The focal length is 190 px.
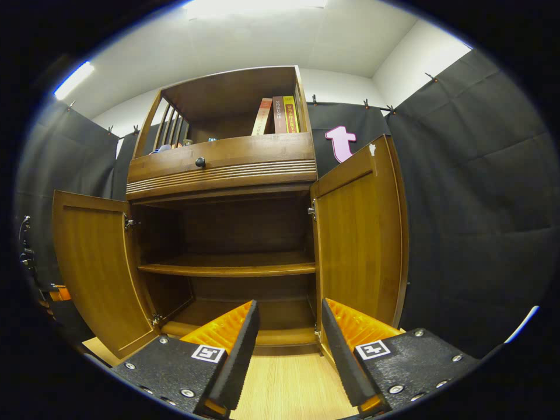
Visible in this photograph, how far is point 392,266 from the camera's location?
0.157 meters

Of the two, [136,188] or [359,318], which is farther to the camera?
[136,188]

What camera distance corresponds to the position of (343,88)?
1.831 meters

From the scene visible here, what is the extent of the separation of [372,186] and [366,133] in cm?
111.2

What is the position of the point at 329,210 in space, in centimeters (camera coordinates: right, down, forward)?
(9.5, 0.2, 34.7)

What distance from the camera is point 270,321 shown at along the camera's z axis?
0.606m

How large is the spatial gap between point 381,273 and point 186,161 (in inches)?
20.01

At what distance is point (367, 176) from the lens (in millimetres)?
202

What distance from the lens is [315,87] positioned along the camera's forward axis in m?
1.833

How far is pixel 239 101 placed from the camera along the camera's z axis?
763 mm

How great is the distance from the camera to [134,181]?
1.430ft

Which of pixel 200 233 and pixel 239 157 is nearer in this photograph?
pixel 239 157

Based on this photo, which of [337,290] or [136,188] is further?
[136,188]

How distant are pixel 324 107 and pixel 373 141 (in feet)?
3.896

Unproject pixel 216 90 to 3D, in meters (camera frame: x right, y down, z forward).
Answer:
(-0.292, -0.620, 0.647)

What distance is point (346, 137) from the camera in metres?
1.039

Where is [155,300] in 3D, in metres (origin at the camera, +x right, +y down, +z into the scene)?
(-0.442, 0.358, 0.475)

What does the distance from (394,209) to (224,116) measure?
3.364 ft

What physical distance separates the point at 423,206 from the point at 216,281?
121.2 cm

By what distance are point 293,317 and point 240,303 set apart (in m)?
0.302

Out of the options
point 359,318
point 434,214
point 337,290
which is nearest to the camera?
point 359,318

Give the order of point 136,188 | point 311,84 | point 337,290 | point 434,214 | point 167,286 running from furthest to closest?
point 311,84
point 434,214
point 167,286
point 136,188
point 337,290

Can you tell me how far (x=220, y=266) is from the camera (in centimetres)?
52.2
